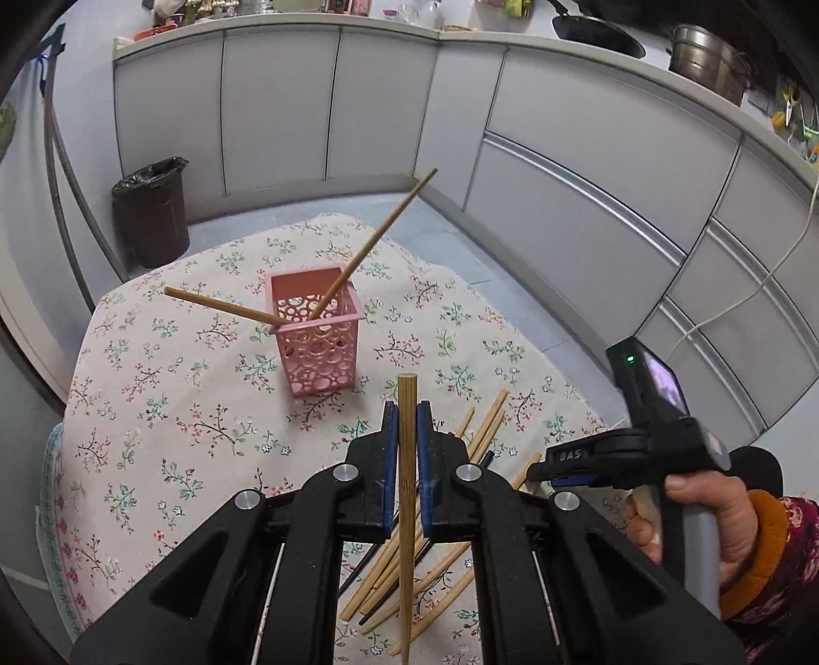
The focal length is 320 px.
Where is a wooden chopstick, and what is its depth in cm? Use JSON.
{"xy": [237, 310], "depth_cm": 17.5}
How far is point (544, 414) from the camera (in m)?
0.326
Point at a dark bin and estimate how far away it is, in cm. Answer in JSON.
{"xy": [154, 245], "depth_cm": 72.2}
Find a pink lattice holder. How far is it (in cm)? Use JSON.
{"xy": [317, 352], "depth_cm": 26.1}
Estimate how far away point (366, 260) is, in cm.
46.1
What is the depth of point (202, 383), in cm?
27.9
